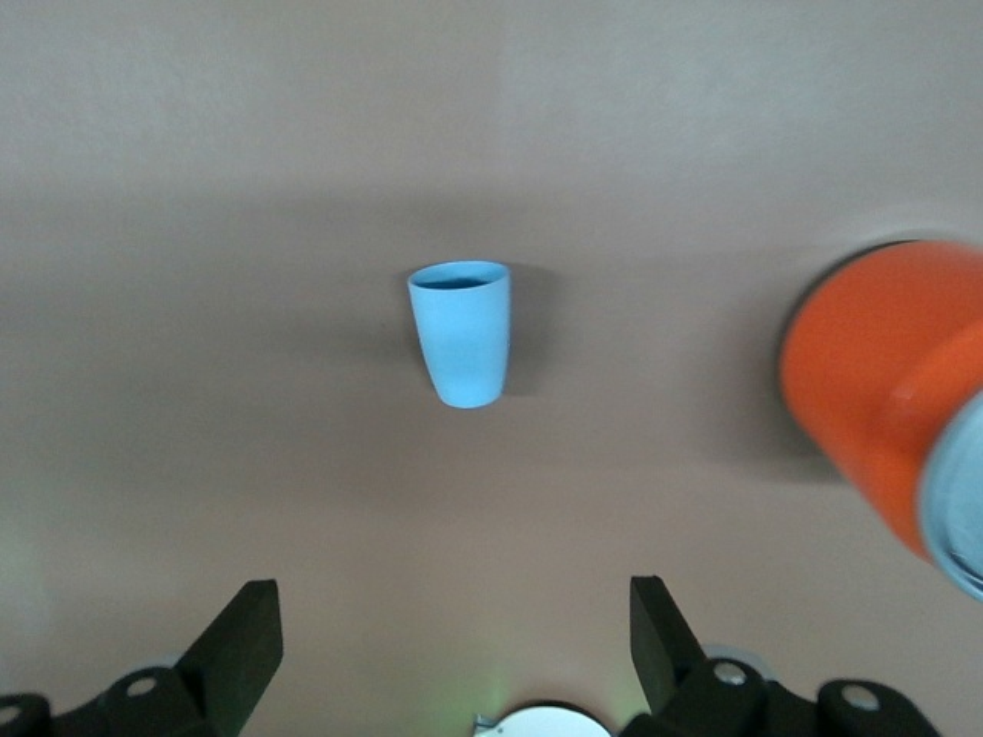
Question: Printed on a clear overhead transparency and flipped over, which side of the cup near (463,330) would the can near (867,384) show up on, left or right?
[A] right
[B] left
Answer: [B] left

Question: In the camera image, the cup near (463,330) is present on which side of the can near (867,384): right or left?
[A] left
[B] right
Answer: [A] left

